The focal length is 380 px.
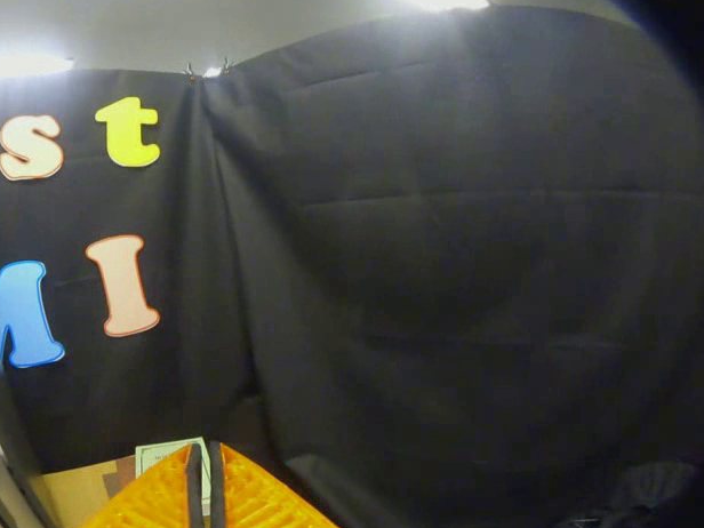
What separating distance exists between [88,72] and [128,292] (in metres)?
0.848

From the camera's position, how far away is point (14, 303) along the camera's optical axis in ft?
1.853

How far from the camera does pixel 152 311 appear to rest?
894mm

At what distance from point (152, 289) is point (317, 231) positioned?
495 millimetres

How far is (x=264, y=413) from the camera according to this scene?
3.219ft

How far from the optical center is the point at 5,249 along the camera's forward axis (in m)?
0.566

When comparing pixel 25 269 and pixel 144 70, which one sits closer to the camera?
pixel 25 269

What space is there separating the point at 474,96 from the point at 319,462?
1.128 metres

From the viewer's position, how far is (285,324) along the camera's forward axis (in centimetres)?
93.5

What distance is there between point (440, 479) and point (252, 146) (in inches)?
44.84

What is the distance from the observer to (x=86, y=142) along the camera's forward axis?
78.5 centimetres

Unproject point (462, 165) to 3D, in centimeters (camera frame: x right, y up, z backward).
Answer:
(27.0, 24.9, -79.3)

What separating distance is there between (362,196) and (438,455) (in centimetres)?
72.5

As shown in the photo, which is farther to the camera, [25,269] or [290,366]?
[290,366]

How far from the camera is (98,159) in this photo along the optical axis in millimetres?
814

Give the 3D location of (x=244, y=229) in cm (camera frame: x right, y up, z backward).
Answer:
(-29.7, 11.3, -98.5)

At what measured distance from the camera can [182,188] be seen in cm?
101.5

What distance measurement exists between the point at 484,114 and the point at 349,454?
99.4 cm

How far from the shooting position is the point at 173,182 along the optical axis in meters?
0.998

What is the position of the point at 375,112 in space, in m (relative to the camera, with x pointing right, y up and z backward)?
(0.093, 0.429, -0.871)

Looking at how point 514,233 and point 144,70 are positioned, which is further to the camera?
point 144,70
